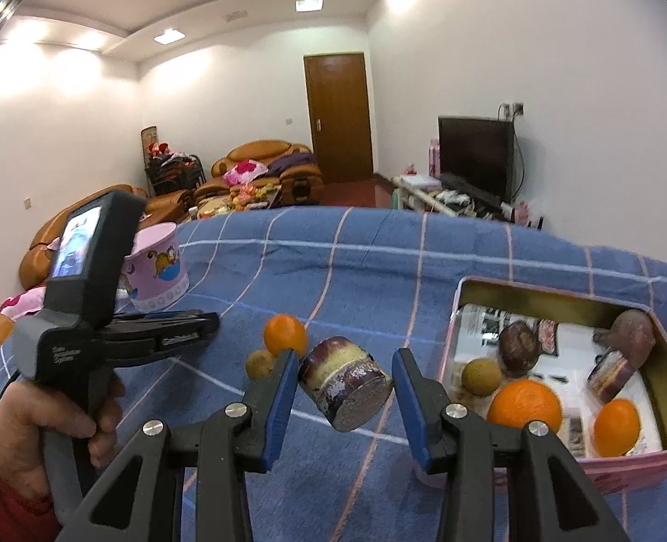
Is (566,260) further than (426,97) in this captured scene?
No

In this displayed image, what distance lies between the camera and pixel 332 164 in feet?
13.715

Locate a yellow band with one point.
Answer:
(330, 366)

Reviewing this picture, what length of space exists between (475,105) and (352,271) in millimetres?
1921

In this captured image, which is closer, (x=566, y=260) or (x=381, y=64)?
(x=566, y=260)

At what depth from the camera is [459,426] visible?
64 millimetres

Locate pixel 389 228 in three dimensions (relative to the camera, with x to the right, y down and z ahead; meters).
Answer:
(0.059, -0.045, 0.293)

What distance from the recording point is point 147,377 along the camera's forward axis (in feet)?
0.665

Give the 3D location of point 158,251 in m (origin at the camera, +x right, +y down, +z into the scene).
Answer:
(-0.203, -0.024, 0.286)

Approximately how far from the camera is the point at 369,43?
3.308 m

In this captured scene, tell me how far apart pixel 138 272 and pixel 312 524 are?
304 millimetres

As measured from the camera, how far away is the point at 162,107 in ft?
10.971

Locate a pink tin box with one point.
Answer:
(619, 464)

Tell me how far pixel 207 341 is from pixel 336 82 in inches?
174.09

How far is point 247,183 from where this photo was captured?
3.119 meters

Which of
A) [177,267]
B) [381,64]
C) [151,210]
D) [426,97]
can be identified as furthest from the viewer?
[381,64]

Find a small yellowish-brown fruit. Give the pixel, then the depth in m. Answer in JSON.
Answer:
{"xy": [261, 364], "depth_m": 0.190}

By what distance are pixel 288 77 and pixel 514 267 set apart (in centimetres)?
441.7

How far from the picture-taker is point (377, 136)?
401.2 centimetres

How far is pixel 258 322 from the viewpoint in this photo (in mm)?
264
